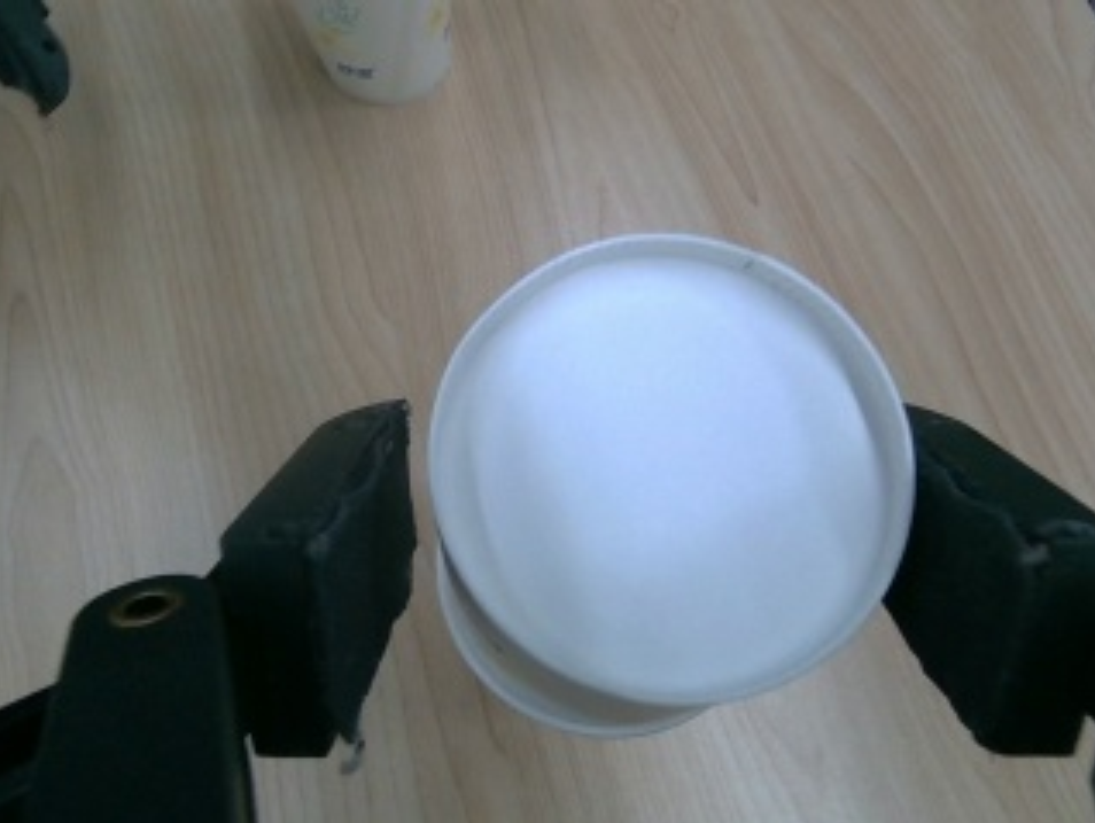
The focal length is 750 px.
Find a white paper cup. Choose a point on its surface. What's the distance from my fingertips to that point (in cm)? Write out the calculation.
Where the fingertips would meet: pixel (632, 456), depth ≈ 11.2 cm
White paper cup: pixel (673, 459), depth ≈ 8.6 cm
Ahead = object depth - fingertip depth = 8.6 - 11.2 = -2.6 cm
Right of the fingertips ≈ 0.3 cm
Down from the fingertips ≈ -0.1 cm
Total distance = sqrt(ahead^2 + right^2 + down^2) = sqrt((-2.6)^2 + 0.3^2 + (-0.1)^2) = 2.6 cm
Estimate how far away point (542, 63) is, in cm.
32.0
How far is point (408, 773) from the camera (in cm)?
23.3
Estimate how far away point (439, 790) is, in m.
0.23
